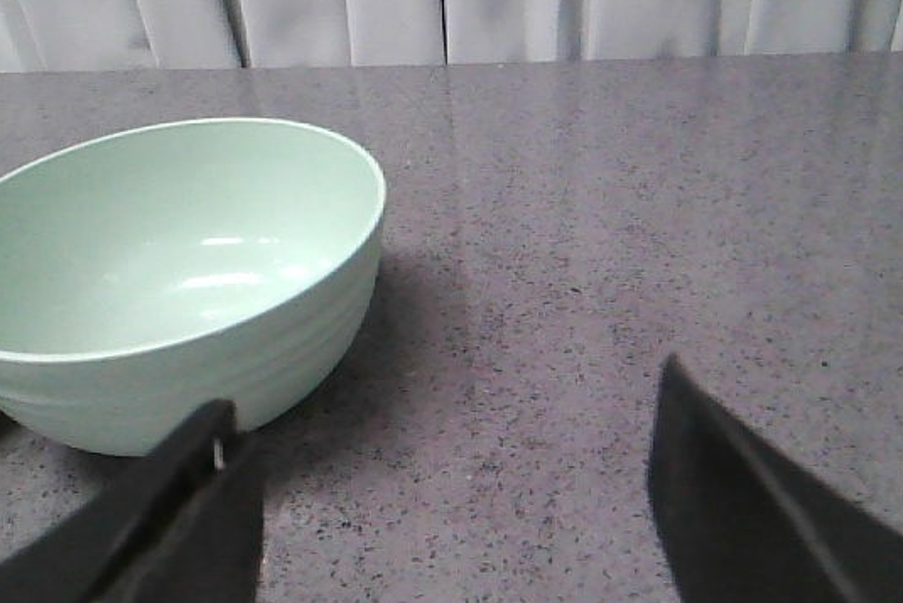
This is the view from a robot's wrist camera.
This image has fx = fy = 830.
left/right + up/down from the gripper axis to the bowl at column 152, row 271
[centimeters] Left 15.8 cm, then down 11.1 cm.
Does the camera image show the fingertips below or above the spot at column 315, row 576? Above.
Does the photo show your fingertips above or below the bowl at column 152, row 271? Below.
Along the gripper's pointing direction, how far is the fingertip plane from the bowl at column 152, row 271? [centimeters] 31.6 cm.
